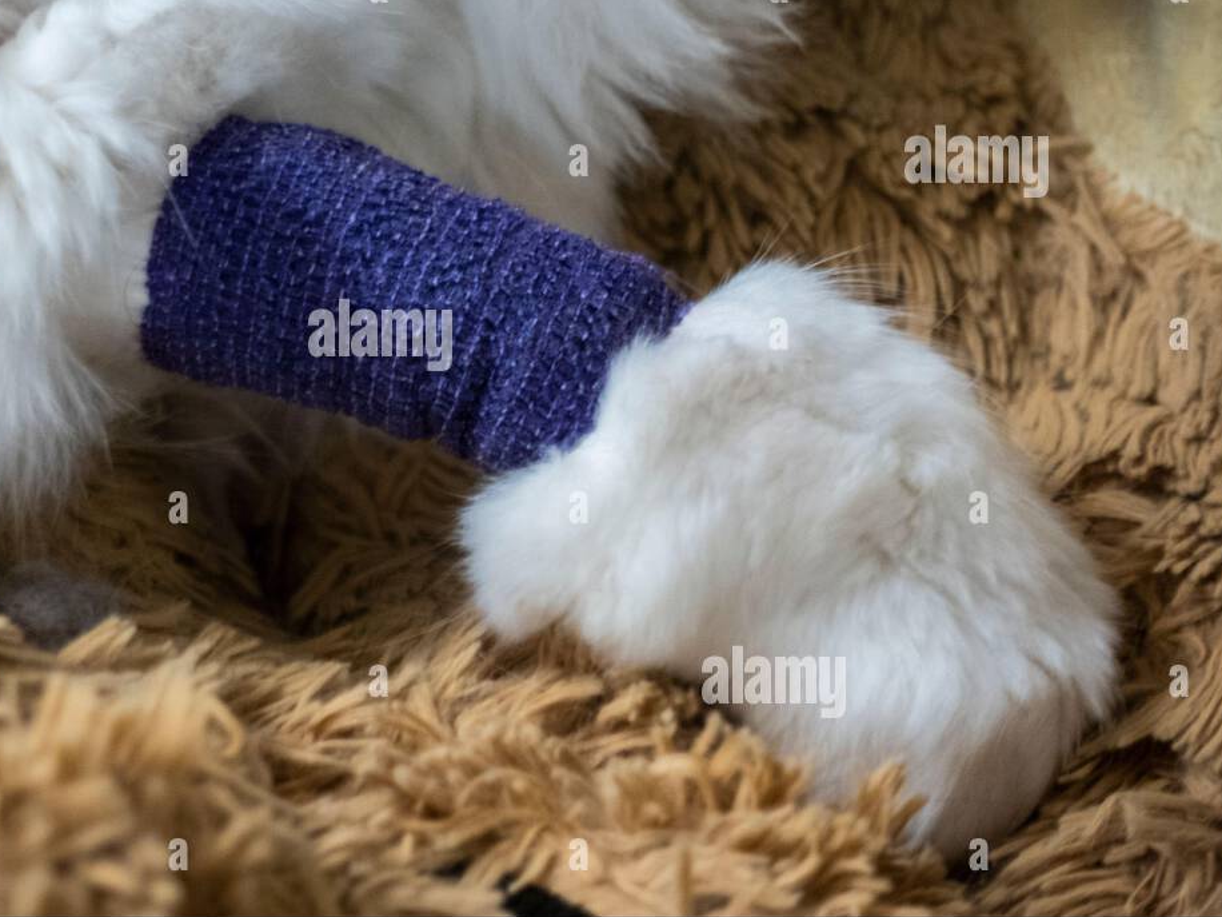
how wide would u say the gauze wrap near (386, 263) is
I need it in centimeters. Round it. About 3 cm.
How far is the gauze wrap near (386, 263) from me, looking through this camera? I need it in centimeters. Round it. About 30 cm.
